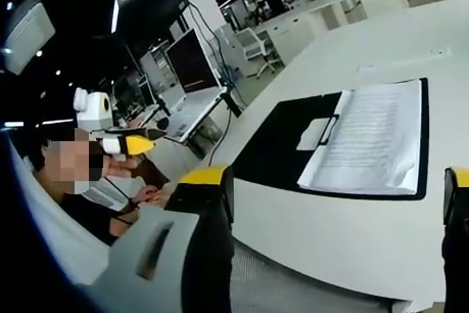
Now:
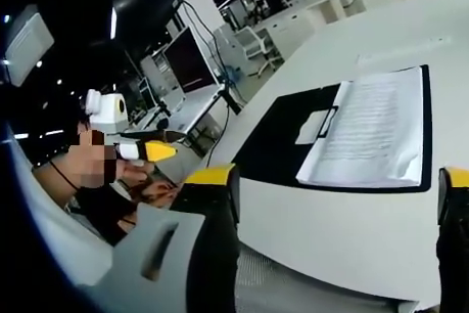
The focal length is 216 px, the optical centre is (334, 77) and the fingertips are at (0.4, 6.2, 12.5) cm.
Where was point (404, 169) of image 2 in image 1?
[401, 178]
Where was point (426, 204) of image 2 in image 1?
[422, 211]
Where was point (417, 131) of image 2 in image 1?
[414, 142]
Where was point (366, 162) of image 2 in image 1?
[365, 170]
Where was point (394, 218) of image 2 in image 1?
[391, 223]
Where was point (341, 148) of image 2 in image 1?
[342, 156]
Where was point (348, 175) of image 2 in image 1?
[348, 182]
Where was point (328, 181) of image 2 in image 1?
[329, 187]
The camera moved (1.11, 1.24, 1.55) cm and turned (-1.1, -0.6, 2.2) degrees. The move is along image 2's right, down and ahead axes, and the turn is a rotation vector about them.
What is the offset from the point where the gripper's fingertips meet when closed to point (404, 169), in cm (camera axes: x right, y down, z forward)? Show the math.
Same point in image 1: (401, 178)
Lens distortion: too large to triangulate
Estimated depth ≈ 27.7 cm
Right of the camera ≈ 9.9 cm
Down from the camera ≈ 13.2 cm
Offset = (right, down, depth) - fingertips = (9.9, 13.2, 27.7) - (0.4, 6.2, 12.5) = (9.5, 7.0, 15.2) cm
Is that point where the fingertips would close? no
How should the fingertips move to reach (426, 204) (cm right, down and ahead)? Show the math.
Same point in image 1: (422, 211)
Lens distortion: too large to triangulate
Estimated depth ≈ 22.6 cm
Right of the camera ≈ 11.9 cm
Down from the camera ≈ 16.4 cm
Offset = (right, down, depth) - fingertips = (11.9, 16.4, 22.6) - (0.4, 6.2, 12.5) = (11.5, 10.2, 10.1) cm
Is that point where the fingertips would close? no
